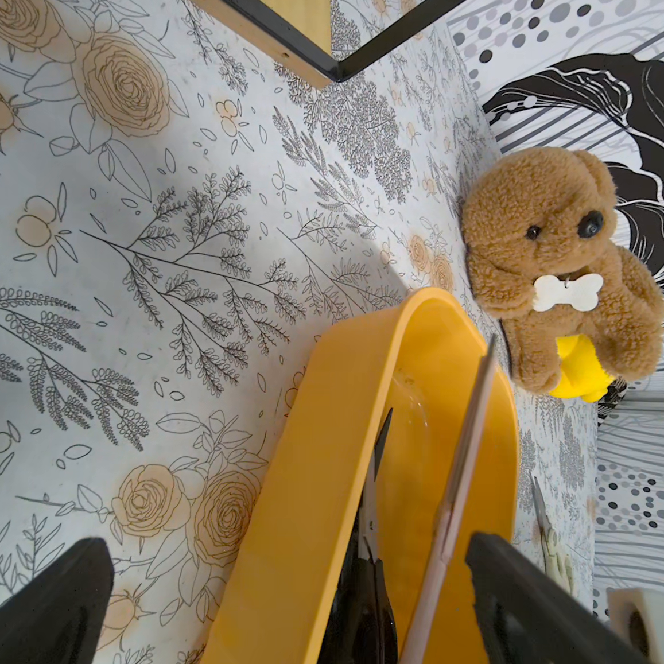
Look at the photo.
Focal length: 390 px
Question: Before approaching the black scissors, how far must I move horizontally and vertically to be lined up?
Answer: Right 3.7 cm / down 11.2 cm

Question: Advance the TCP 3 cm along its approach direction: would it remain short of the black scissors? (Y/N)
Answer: Y

